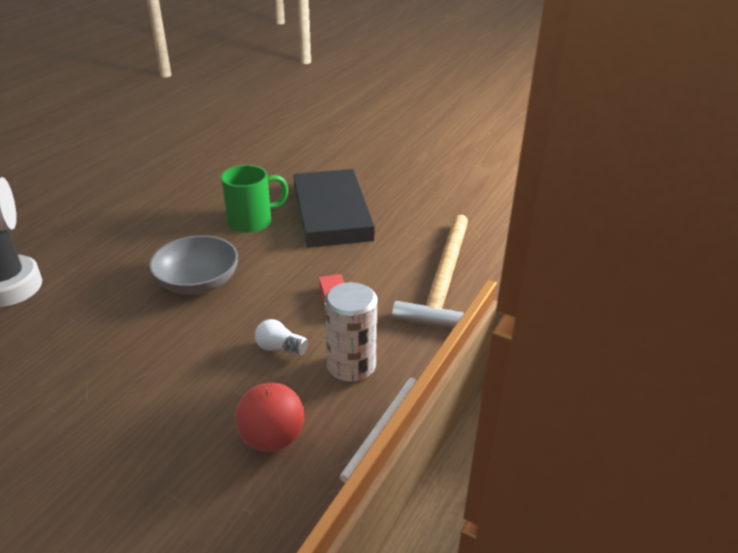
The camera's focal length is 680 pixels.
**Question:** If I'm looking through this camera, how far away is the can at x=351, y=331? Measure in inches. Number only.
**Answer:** 33.4

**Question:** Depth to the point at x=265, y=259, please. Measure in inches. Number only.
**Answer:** 44.6

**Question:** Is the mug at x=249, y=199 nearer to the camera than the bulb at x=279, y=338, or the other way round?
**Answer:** bulb

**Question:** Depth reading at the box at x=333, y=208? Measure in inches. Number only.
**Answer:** 47.4

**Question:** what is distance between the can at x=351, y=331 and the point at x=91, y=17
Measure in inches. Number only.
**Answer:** 73.7

